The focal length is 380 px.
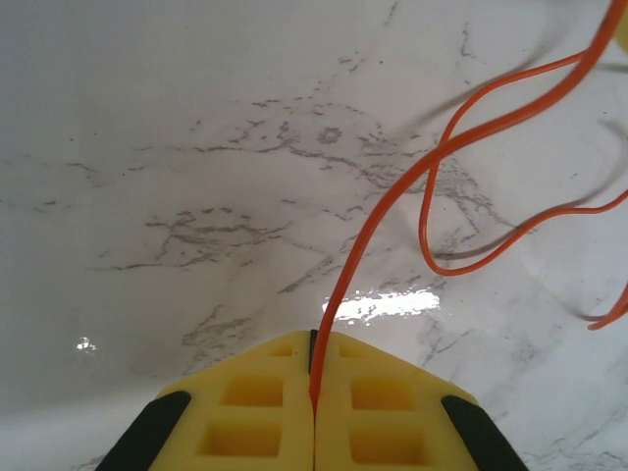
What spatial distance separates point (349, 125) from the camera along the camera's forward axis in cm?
9.3

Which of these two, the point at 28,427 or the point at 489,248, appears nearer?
the point at 28,427

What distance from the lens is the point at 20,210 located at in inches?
3.12

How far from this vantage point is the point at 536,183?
0.112 meters

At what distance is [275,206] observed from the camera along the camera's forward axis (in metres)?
0.093

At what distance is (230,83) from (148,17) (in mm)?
20

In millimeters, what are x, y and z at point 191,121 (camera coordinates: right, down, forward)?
(-26, -25, 83)

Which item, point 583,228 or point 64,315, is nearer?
point 64,315

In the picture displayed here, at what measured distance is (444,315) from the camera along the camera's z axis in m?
0.115

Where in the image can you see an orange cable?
(387, 196)

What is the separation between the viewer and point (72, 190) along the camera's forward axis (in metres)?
0.081

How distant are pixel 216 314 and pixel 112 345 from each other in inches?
1.00

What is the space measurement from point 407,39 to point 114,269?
87 mm

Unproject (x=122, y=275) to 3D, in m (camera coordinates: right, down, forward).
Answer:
(-0.044, 0.009, 0.088)

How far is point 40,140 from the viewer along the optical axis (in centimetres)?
7.7

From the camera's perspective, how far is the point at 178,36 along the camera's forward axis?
0.258 feet

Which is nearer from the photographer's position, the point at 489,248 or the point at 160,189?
the point at 160,189

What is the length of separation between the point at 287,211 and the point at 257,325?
31mm
